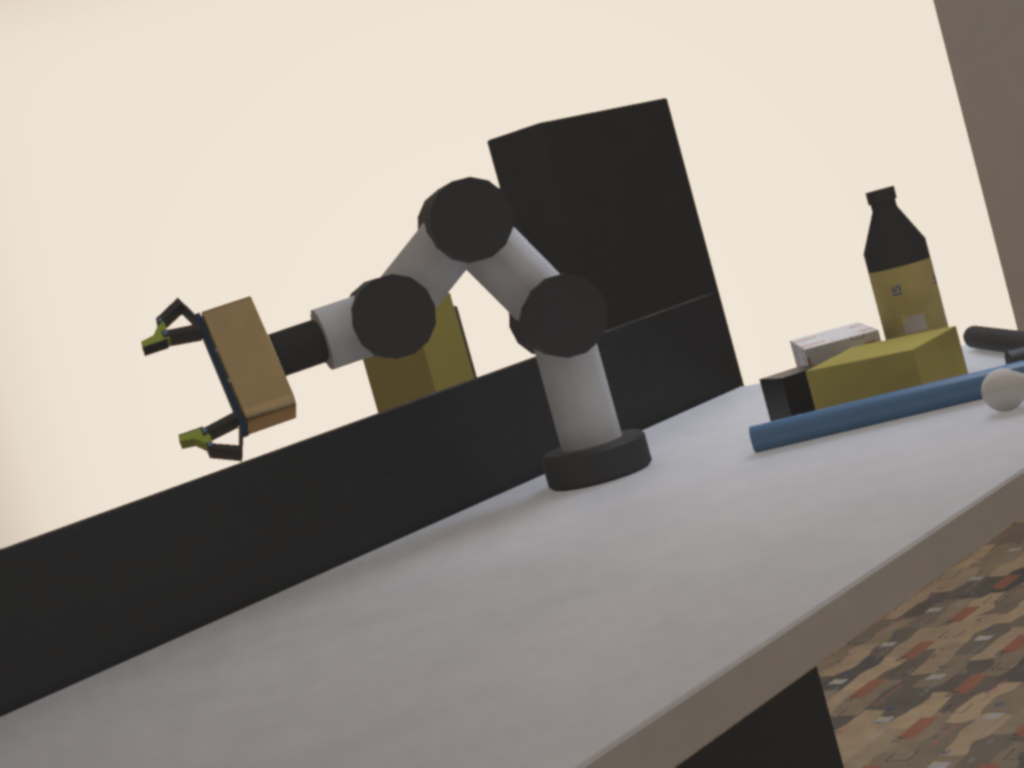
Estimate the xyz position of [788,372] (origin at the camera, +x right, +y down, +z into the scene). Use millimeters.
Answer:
(276, -12, 1757)

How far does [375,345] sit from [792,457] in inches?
16.23

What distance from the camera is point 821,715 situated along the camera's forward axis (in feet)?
7.26

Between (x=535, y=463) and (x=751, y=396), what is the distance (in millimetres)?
314

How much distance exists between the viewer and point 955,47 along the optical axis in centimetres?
639.7

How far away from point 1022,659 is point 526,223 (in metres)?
1.66

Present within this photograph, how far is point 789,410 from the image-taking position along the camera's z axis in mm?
1730

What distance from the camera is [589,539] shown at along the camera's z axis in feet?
4.64

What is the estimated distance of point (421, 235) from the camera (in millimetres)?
1692

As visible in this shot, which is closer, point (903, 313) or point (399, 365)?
point (903, 313)

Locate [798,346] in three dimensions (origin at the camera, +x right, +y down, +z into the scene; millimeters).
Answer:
(298, -39, 1831)

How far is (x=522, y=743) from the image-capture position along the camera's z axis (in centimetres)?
89.0

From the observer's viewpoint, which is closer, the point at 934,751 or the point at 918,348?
the point at 918,348

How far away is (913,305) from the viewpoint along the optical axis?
177.6 centimetres

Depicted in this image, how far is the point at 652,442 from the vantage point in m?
1.89

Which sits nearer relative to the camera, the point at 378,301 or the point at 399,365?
the point at 378,301

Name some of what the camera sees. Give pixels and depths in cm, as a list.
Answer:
- box [887, 367]: 163.5 cm

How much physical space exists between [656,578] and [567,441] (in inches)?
20.92
